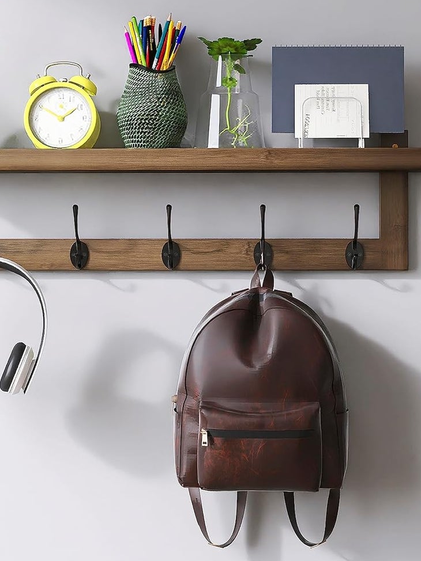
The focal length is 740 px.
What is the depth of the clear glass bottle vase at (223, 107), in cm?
120.4
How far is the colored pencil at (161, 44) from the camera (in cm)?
117.7
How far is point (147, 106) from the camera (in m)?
1.175
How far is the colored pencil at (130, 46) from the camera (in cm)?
120.1
